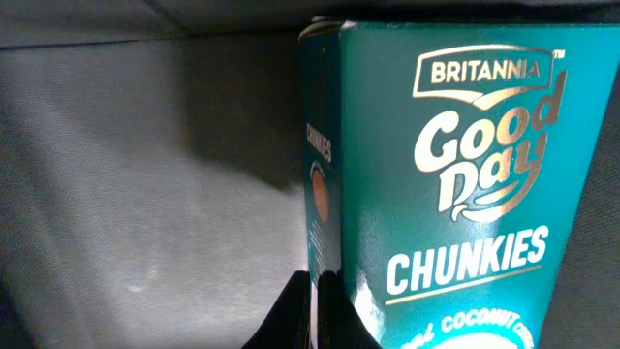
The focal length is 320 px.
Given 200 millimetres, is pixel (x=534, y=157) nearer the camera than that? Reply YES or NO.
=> YES.
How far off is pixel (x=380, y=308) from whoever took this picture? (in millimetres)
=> 85 millimetres.
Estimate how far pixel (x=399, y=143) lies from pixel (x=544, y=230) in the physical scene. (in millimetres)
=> 54 millimetres.
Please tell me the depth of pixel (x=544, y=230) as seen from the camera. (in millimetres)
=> 88 millimetres.
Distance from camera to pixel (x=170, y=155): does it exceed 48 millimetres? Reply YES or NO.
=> YES.
